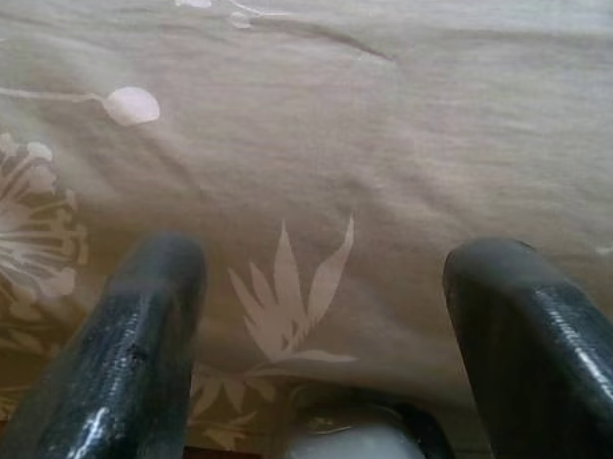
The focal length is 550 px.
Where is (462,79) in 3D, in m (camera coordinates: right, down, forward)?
(0.068, -0.066, 0.237)

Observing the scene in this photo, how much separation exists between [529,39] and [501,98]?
4.0 centimetres

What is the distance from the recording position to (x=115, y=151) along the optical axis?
0.680 feet

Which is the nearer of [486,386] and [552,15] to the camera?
[486,386]

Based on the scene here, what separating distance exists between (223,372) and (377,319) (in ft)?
0.23

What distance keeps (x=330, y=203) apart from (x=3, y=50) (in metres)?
0.15

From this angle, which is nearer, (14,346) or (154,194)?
(154,194)

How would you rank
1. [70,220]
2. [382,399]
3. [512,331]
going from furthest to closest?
[382,399] → [70,220] → [512,331]

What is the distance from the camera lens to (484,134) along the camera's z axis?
226 millimetres

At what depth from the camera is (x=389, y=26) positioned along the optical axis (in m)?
0.24

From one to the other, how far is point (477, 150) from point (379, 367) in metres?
0.10

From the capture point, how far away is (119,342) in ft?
0.20

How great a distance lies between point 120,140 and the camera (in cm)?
20.9

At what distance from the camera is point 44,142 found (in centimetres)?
20.6

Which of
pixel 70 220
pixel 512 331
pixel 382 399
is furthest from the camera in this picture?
pixel 382 399

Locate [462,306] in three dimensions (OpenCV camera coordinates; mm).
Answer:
(27, 14, 96)

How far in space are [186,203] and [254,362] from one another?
0.07 meters

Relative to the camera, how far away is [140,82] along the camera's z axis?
8.61 inches

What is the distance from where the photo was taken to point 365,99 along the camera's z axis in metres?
0.23

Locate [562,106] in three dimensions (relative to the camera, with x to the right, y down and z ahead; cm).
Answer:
(11.2, -5.4, 23.7)

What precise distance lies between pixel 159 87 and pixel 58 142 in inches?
1.80

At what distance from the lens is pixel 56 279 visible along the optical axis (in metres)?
0.21

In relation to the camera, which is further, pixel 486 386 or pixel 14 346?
pixel 14 346
